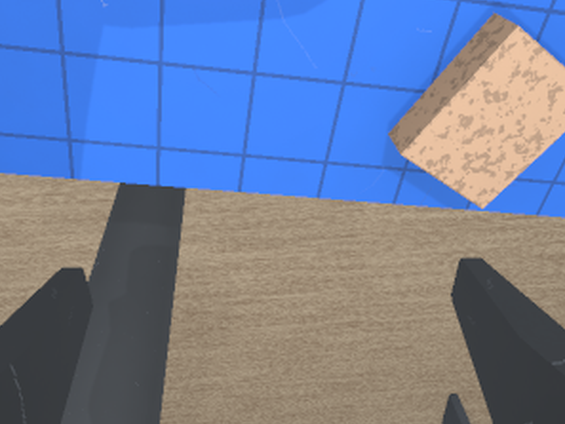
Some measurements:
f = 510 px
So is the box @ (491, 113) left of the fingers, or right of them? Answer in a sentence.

Relative to my fingers, the box @ (491, 113) is on my right.

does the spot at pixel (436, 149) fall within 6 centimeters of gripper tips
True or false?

false

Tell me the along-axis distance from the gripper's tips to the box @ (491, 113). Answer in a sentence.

Along the gripper's pointing direction, the box @ (491, 113) lies ahead of the fingertips by 11.5 centimeters.

